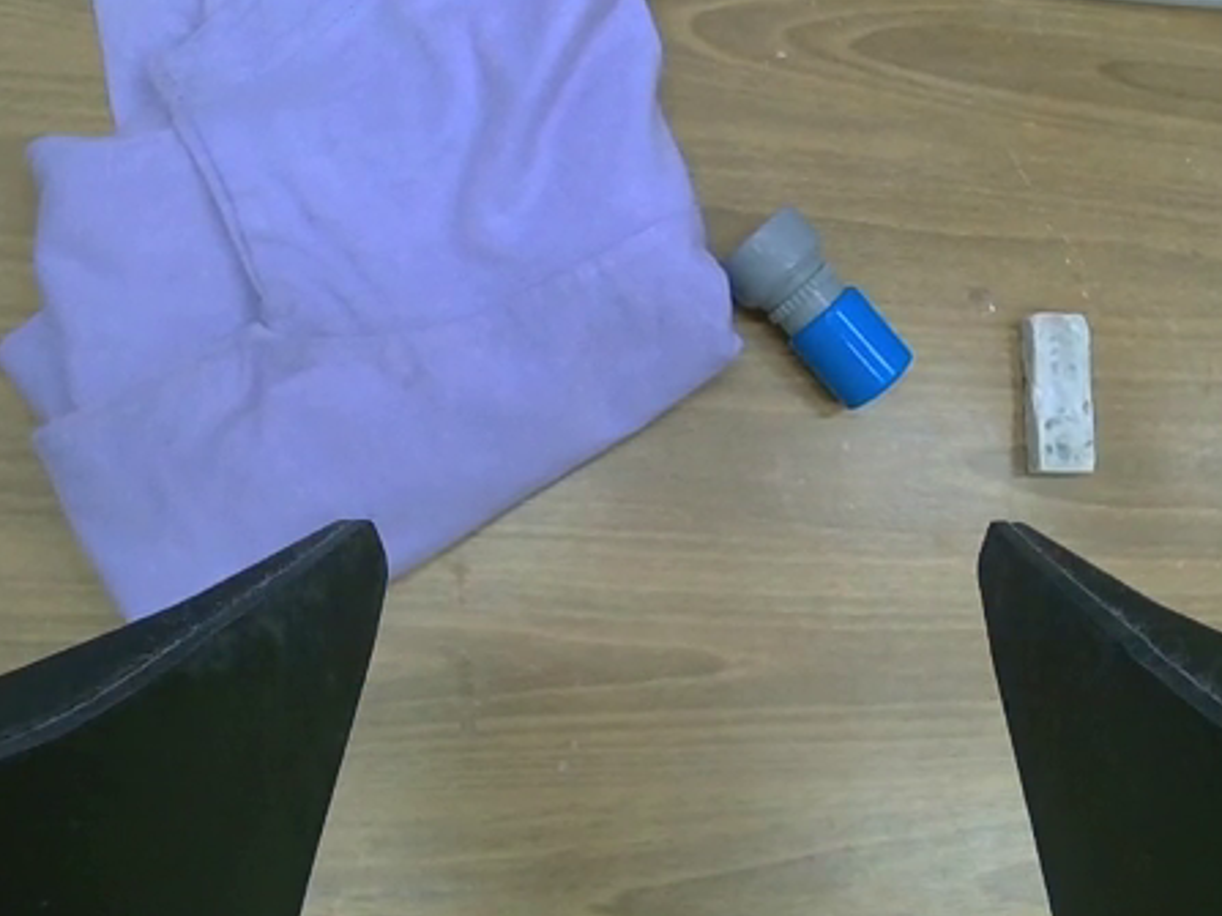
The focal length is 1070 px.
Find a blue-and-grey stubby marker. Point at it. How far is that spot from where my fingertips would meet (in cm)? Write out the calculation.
Where the fingertips would meet: pixel (677, 547), depth: about 14.9 cm
Blue-and-grey stubby marker: pixel (780, 274), depth: about 32.8 cm
Forward = object depth - fingertip depth = 32.8 - 14.9 = 17.9 cm
Right of the fingertips: about 2.4 cm
Down from the fingertips: about -6.1 cm
Straight-line distance = sqrt(forward^2 + right^2 + down^2) = sqrt(17.9^2 + 2.4^2 + (-6.1)^2) = 19.1 cm
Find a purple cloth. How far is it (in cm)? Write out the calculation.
Pixel: (373, 263)
Opposite edges: (37, 267), (678, 156)
Span in pixels = sqrt((678 - 37)^2 + (267 - 156)^2) = 651 px
True span: about 18.0 cm
Depth = focal length * true span / span in pixels = 1070 * 18.0 / 651 = 29.6 cm
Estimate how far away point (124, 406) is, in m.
0.279
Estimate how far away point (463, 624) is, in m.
0.325
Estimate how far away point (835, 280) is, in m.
0.337
